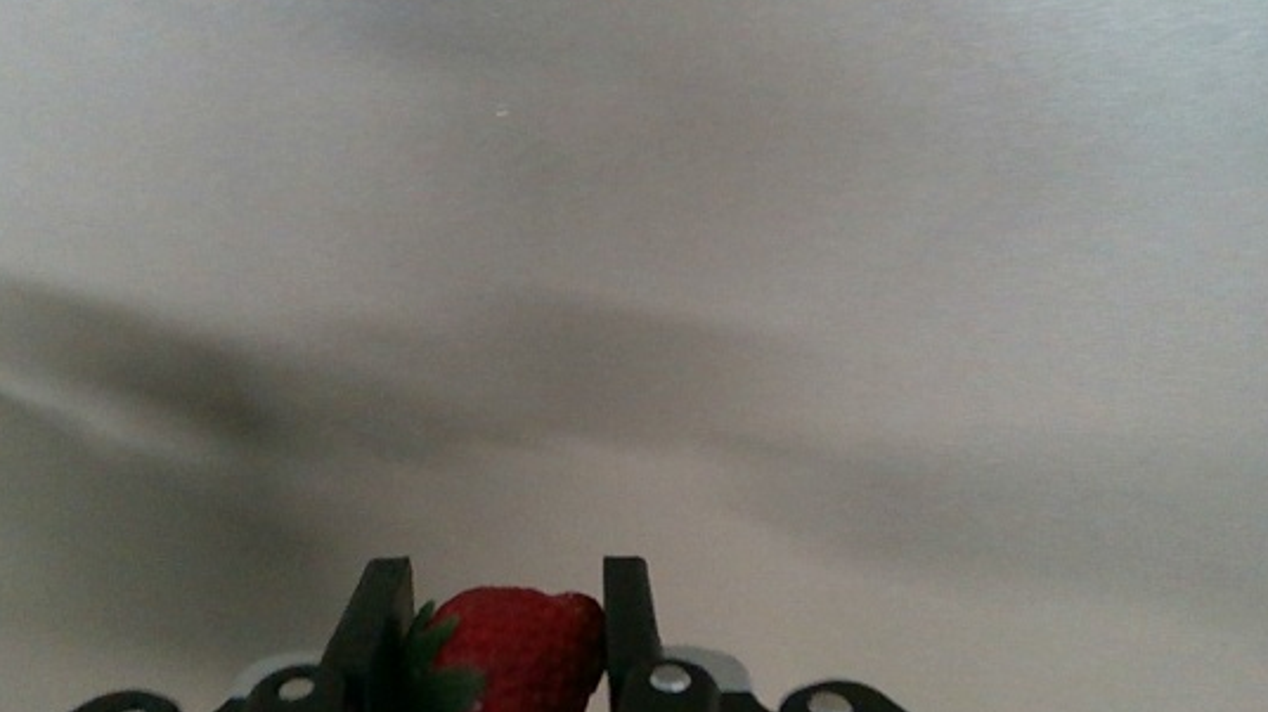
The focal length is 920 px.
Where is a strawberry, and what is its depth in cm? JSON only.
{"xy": [500, 663], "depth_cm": 13.6}
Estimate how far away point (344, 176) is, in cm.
22.3
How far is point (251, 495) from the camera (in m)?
0.265
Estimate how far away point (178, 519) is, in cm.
27.5
